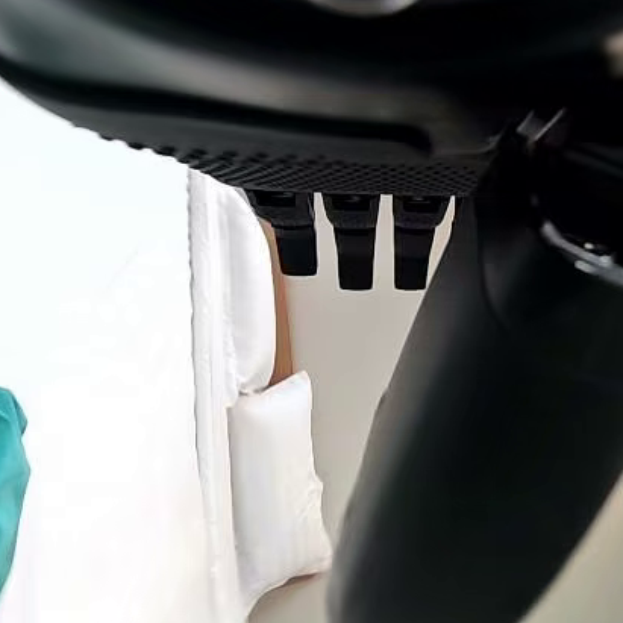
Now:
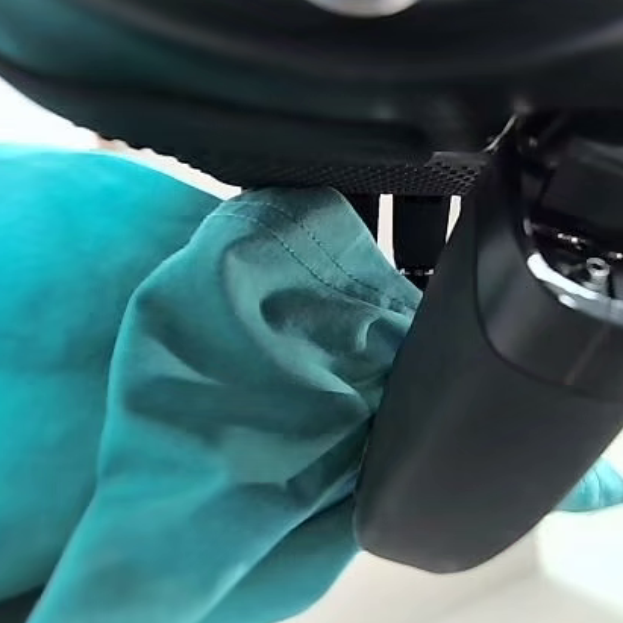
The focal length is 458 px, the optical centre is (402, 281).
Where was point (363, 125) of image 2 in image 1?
on the gripper
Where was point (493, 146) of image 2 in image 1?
on the gripper
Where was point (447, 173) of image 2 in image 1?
on the gripper
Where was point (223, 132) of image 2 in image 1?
on the gripper
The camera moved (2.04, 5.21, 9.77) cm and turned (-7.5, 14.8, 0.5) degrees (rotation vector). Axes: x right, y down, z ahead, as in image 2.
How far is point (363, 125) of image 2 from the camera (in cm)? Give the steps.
Same point in image 1: it moves with the camera, so can't triangulate
Depth ≈ 6.8 cm
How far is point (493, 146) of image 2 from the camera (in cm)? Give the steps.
Same point in image 1: it moves with the camera, so can't triangulate
Depth ≈ 8.0 cm
